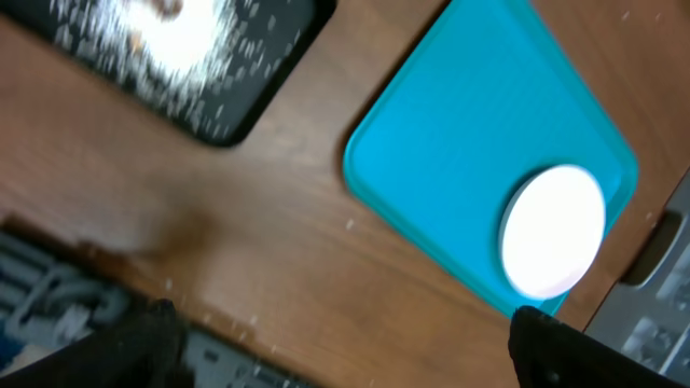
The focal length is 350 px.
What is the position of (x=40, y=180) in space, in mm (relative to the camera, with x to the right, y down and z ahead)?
(-256, -12, 289)

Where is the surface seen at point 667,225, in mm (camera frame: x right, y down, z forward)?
(522, 50, 564)

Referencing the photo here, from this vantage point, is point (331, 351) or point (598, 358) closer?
point (598, 358)

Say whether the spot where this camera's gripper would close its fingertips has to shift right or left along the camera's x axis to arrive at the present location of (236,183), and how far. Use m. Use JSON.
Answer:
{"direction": "left", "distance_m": 0.107}

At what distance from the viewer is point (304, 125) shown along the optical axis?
0.356 meters

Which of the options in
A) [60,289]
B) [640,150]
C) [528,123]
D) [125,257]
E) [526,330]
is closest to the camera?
[526,330]

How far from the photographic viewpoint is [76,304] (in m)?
0.288

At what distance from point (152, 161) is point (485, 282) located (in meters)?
0.422

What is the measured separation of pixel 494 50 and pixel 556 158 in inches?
7.04

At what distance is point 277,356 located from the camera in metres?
0.387

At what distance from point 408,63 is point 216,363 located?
0.363 meters

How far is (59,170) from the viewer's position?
0.292 m

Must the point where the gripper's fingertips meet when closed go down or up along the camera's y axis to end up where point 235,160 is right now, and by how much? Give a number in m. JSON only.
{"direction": "up", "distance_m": 0.068}

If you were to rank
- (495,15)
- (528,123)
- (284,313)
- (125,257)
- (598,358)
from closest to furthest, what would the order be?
1. (598,358)
2. (125,257)
3. (284,313)
4. (495,15)
5. (528,123)

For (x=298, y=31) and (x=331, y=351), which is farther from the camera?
(x=331, y=351)

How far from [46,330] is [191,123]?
20.7 centimetres

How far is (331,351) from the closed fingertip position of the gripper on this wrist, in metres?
0.349

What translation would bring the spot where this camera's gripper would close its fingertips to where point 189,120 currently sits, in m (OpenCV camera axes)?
(-0.142, -0.101, 0.220)

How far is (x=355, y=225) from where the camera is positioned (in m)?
0.394

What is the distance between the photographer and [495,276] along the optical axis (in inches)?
18.65

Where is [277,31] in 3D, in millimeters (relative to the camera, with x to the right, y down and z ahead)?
(-65, -153, 327)

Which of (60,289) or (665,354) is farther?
(665,354)

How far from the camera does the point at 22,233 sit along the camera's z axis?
0.954ft

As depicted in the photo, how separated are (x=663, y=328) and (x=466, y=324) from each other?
0.955 feet

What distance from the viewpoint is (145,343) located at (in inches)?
3.11

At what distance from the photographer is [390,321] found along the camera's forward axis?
1.415 ft

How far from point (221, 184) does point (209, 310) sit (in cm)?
13.0
